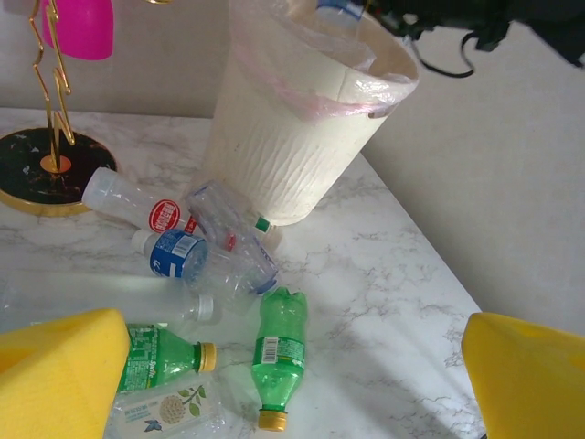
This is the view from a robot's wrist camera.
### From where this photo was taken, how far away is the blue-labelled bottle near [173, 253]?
427 millimetres.

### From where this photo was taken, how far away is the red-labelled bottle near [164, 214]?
469 millimetres.

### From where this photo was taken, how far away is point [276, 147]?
481 millimetres.

